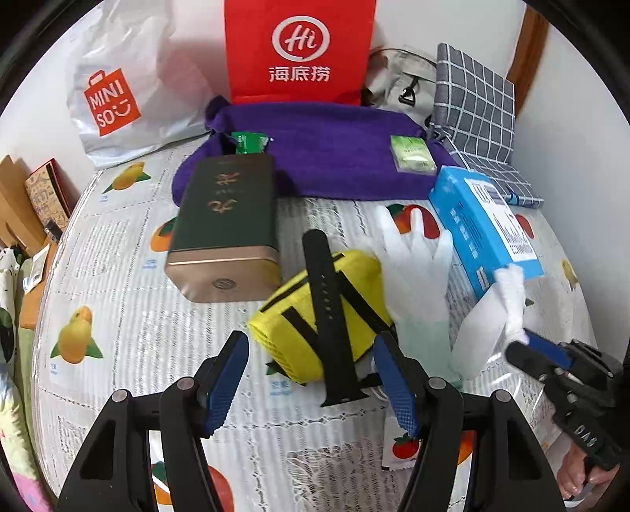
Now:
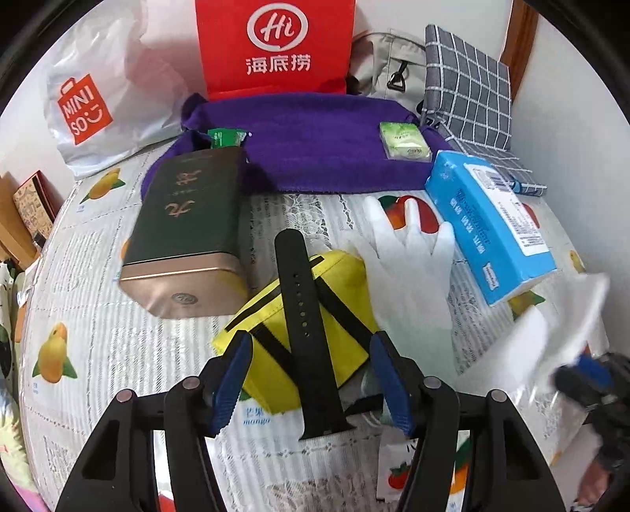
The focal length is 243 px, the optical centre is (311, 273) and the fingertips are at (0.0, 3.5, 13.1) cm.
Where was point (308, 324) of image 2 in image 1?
[331, 309]
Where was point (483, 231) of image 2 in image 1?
[478, 239]
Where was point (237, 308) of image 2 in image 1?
[270, 293]
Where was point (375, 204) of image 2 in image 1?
[385, 213]
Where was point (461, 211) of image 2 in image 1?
[459, 220]
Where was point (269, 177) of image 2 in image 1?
[293, 182]
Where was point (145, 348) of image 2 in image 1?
[177, 329]
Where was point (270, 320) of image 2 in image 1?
[298, 304]
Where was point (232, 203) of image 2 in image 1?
[270, 204]
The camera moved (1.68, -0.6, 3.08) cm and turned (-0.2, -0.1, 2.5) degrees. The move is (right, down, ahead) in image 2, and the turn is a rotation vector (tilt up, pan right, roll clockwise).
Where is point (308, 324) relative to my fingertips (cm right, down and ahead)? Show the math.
In image 1: (331, 309)
Lens distortion: small
With the camera's turn undone = (331, 309) rotated by (0.2, 0.1, -2.5) degrees = (333, 307)
Shift in x = 333 - 308 = 25 px
Pixels from centre = 333 - 311 = 22 px
Depth = (focal length · move right - pixels from centre · move ahead) / shift = (243 · 1.68 - 22 · 3.08) / 25 = (408.24 - 67.76) / 25 = 340.48 / 25 = 13.6 cm
Right of the camera = (x - centre x) · depth / focal length = (308 - 311) · 13.6 / 243 = -0.2 cm
Down from the camera = (y - centre y) · depth / focal length = (324 - 273) · 13.6 / 243 = 2.9 cm
From the fingertips = (right, down, depth) - fingertips = (-0.2, 2.9, 13.6) - (0.0, 3.5, 13.1) = (-0.2, -0.6, 0.5) cm
Is that point where the fingertips would close? maybe
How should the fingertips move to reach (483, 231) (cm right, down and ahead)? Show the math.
In image 1: (478, 239)
Lens distortion: too large to triangulate
Estimated depth ≈ 17.2 cm
Right of the camera ≈ 15.2 cm
Down from the camera ≈ -3.7 cm
From the fingertips = (right, down, depth) - fingertips = (15.2, -3.7, 17.2) - (0.0, 3.5, 13.1) = (15.2, -7.2, 4.1) cm
Is that point where the fingertips would close? no
